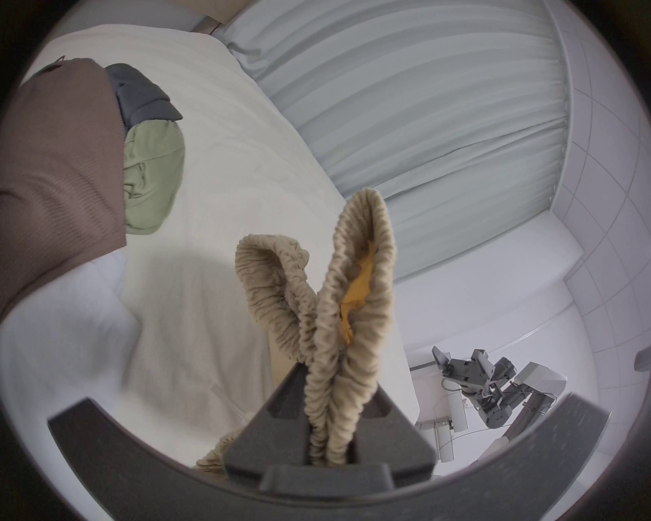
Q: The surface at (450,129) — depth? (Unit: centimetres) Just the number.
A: 84.4
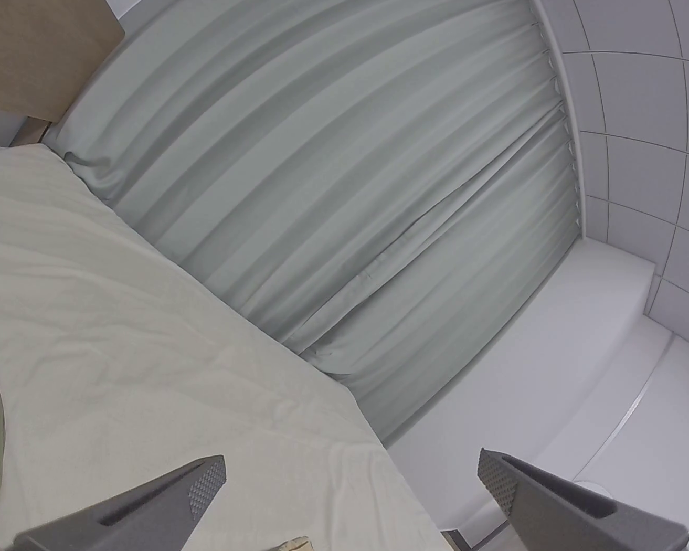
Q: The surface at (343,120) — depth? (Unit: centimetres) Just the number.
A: 110.0
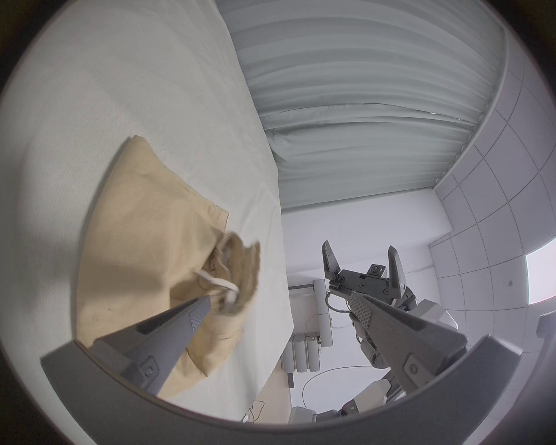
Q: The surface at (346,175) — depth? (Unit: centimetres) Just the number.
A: 157.4
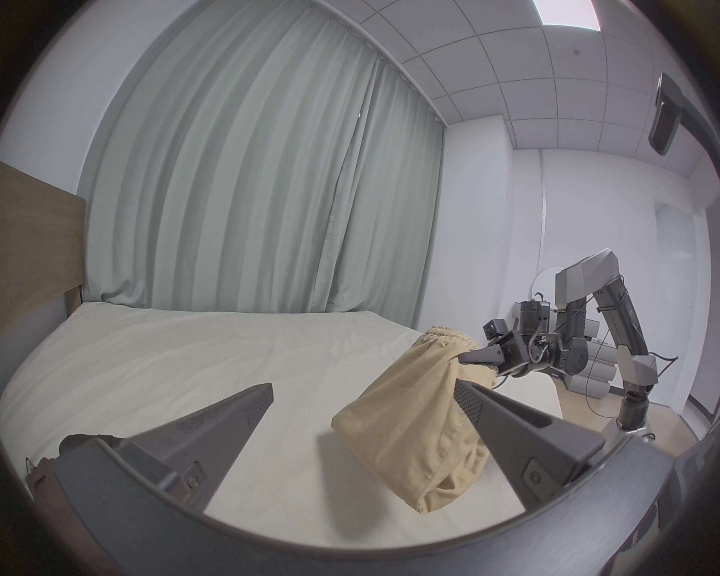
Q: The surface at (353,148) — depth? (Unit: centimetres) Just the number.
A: 124.2
